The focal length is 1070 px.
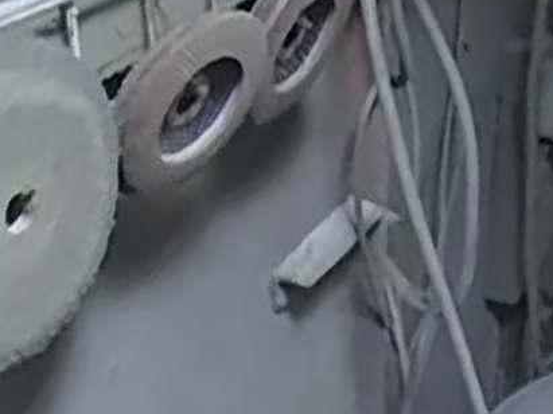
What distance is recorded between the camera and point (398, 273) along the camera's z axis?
32.72 inches

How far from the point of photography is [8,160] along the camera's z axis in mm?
401

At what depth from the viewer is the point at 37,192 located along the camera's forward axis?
1.370ft

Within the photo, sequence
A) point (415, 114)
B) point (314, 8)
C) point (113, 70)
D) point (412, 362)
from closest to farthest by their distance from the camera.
point (113, 70) < point (314, 8) < point (415, 114) < point (412, 362)

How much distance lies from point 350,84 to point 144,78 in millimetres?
320

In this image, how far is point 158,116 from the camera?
46.1 cm

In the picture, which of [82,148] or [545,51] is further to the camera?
[545,51]

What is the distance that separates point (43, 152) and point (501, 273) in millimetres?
1009

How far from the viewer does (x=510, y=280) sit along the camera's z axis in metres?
1.339

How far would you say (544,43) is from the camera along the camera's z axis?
120.6 centimetres

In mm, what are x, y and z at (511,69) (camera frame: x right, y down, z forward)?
(264, -155, 1195)

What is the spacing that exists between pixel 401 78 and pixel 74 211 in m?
0.341

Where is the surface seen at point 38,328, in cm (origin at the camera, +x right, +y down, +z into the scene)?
(-9.6, 4.9, 43.6)

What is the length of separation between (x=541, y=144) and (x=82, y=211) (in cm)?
89.7

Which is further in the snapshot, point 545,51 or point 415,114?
point 545,51

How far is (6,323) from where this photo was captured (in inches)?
16.42

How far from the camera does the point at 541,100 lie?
121.5 cm

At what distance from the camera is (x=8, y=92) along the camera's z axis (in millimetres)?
393

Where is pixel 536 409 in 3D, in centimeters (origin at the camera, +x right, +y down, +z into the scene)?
(25.4, 19.8, 104.0)

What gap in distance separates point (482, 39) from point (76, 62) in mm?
785

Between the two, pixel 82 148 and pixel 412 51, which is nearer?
pixel 82 148

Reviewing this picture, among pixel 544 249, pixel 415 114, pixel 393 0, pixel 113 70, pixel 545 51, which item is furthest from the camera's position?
pixel 544 249

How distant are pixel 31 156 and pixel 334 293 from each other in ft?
1.431
